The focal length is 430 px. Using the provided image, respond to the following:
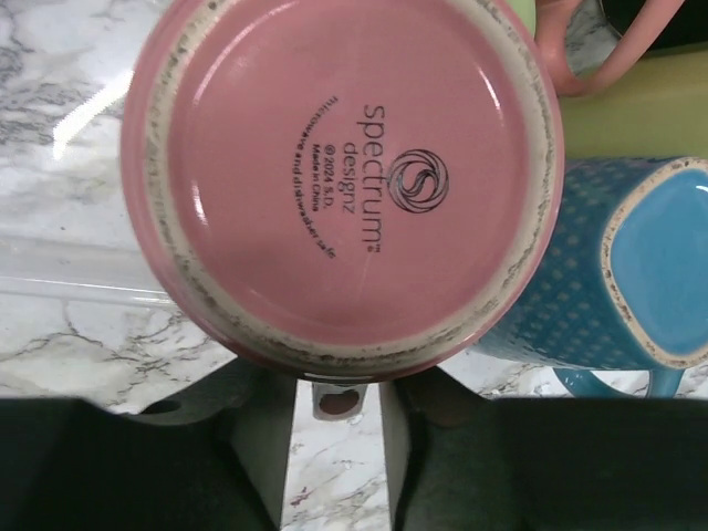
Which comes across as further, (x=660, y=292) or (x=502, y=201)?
(x=660, y=292)

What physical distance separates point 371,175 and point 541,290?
67 mm

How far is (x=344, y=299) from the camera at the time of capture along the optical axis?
0.08 metres

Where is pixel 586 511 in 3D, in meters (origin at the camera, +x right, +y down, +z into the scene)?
(0.016, 0.017, 0.030)

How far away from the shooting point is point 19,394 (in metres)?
0.20

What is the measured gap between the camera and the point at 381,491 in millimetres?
257

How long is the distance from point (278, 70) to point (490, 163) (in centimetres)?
4.3

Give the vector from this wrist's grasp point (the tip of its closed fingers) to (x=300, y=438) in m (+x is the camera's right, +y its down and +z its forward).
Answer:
(-0.024, 0.072, 0.085)

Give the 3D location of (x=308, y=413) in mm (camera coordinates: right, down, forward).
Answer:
(-26, 76, 230)

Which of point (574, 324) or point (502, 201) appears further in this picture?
point (574, 324)

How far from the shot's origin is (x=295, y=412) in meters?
0.23

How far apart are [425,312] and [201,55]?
61 millimetres

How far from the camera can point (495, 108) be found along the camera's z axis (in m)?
0.08

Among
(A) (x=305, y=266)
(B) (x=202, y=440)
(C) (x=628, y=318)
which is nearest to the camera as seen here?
(B) (x=202, y=440)

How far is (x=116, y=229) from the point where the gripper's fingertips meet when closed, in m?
0.11

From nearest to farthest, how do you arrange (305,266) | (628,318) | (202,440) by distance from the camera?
1. (202,440)
2. (305,266)
3. (628,318)

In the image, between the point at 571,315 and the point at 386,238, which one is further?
the point at 571,315

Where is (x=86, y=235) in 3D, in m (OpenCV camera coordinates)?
(-0.116, -0.015, 0.185)

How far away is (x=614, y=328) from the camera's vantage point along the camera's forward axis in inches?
4.26

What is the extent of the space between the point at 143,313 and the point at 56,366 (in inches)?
1.85

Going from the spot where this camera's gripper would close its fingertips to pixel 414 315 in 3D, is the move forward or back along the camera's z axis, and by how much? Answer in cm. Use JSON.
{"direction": "back", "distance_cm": 6.4}

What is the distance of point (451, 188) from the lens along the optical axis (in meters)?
0.08

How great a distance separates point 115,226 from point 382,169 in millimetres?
151

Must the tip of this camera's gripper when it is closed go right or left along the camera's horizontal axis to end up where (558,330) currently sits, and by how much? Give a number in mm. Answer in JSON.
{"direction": "right", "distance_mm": 64}

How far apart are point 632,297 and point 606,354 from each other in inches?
0.77

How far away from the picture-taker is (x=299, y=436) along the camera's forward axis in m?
0.23

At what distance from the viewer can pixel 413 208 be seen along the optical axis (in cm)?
8.3
